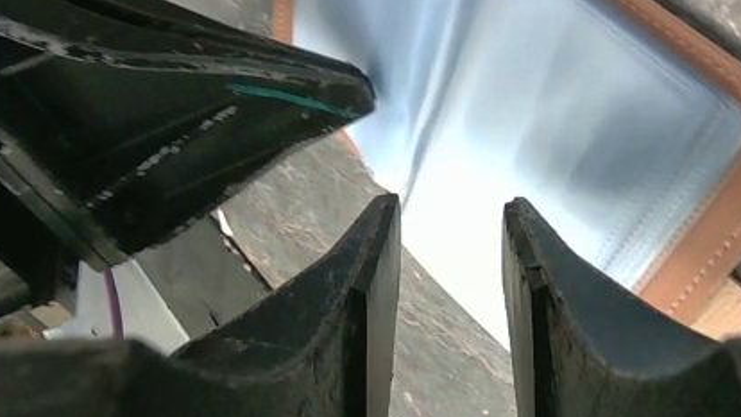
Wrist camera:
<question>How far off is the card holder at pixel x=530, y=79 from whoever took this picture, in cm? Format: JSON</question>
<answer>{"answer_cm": 15.8}</answer>
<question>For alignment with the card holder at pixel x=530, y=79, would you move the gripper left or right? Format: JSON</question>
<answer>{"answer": "right"}</answer>
